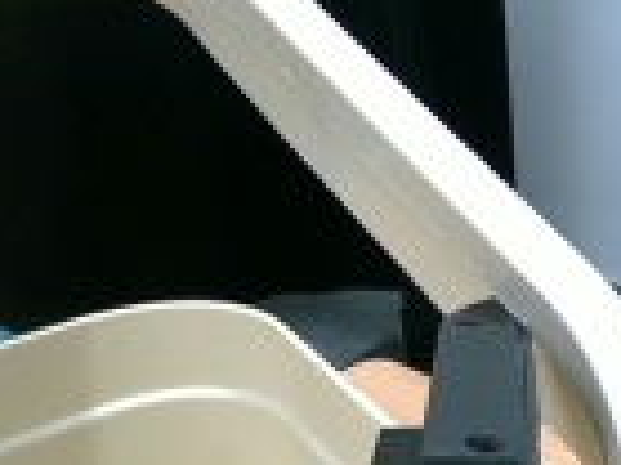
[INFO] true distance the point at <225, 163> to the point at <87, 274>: 0.29 m
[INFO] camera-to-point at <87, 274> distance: 1.62 m
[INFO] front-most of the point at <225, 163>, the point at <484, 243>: the point at <484, 243>
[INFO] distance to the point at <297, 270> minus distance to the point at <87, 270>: 0.25 m
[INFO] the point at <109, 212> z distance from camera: 1.62 m
